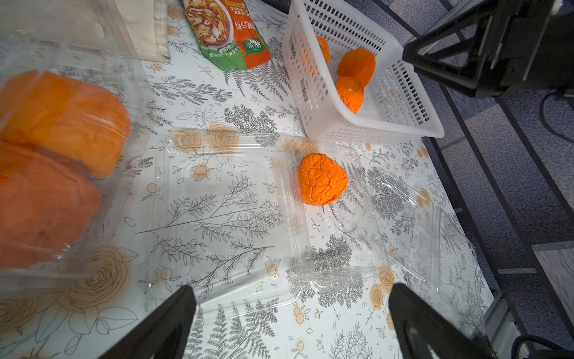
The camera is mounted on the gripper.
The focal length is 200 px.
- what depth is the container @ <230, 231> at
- Approximately 8.8 in.
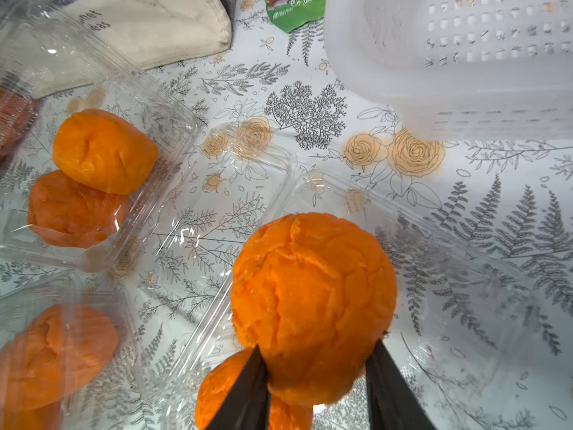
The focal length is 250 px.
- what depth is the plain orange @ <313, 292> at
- Approximately 3.2 in.
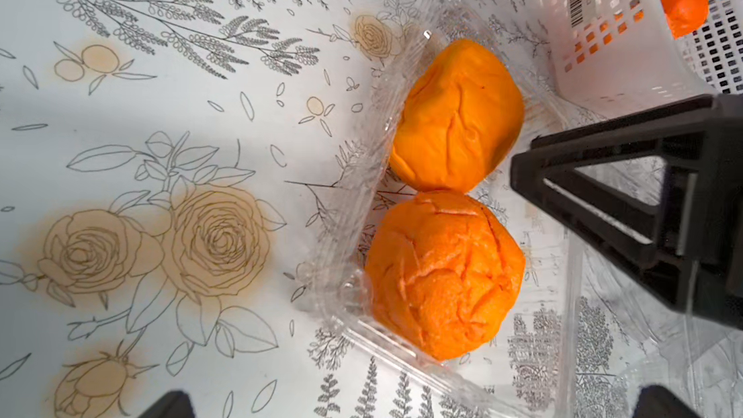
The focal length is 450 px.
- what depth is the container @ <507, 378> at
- Approximately 10.0 in.
